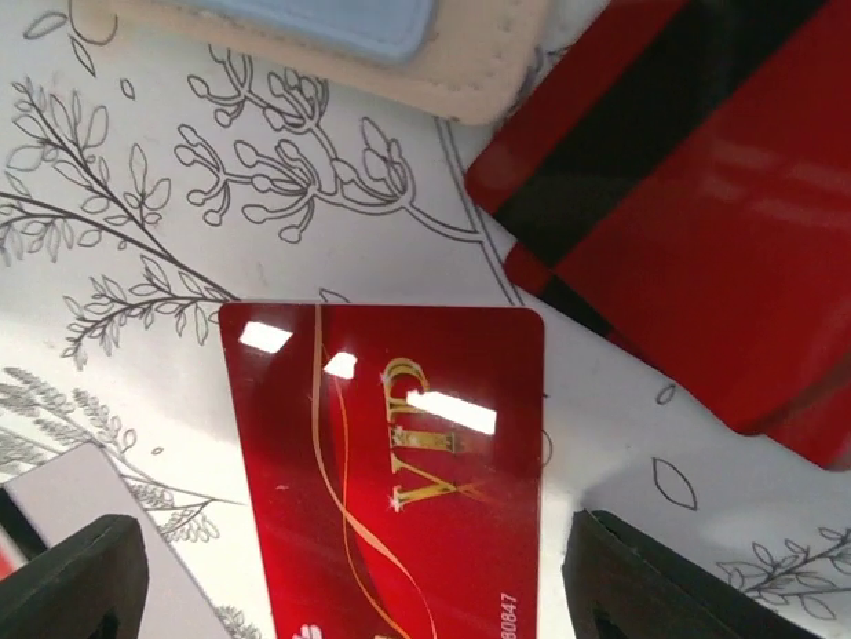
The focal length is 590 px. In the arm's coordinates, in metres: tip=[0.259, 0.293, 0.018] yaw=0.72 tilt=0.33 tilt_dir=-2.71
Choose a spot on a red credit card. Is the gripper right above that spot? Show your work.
Red credit card: pixel (389, 393)
Going straight down, the gripper lands at: (383, 502)
Offset right in the picture ~ 0.001 m
Offset up in the picture ~ 0.021 m
Picture right, in the arm's axes = (cos(yaw), sin(yaw)) = (cos(0.72), sin(0.72)) = (0.752, 0.659)
Picture up, in the arm's axes = (-sin(yaw), cos(yaw)) = (-0.659, 0.752)
Move = offset right * picture right + offset up * picture up = 0.001 * (0.752, 0.659) + 0.021 * (-0.659, 0.752) = (-0.013, 0.016) m
Goal = tip + move = (0.259, 0.293) + (-0.013, 0.016) = (0.246, 0.309) m
Distance to move = sqrt((-0.013)**2 + 0.016**2) = 0.021 m
Lined up (within 0.02 m)? 0.021 >= 0.02, so no
